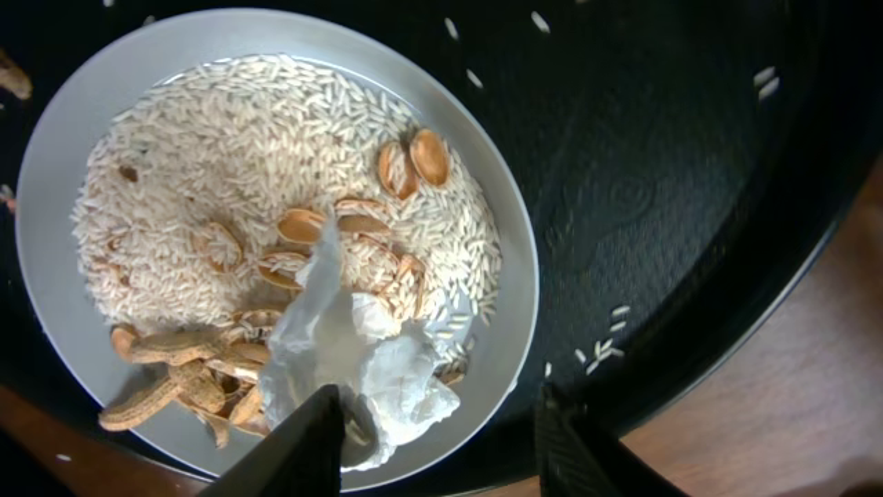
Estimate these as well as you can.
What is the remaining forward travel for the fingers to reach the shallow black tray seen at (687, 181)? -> 8.6 cm ahead.
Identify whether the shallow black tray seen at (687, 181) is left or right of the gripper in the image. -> It's right for the shallow black tray seen at (687, 181).
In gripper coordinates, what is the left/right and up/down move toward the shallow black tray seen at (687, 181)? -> Aligning the claw with the shallow black tray seen at (687, 181) in the gripper's own frame takes 9.0 cm to the right and 2.3 cm up.
